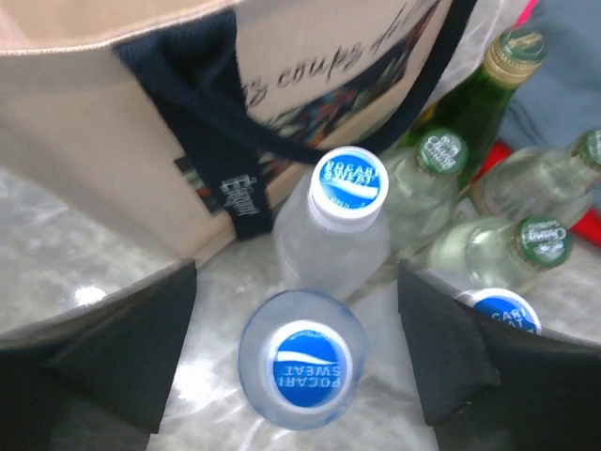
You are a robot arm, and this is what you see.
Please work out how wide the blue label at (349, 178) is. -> 2.4 centimetres
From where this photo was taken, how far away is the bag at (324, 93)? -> 21.9 centimetres
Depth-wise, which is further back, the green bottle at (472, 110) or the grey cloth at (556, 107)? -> the grey cloth
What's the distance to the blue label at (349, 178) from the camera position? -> 14.2 centimetres
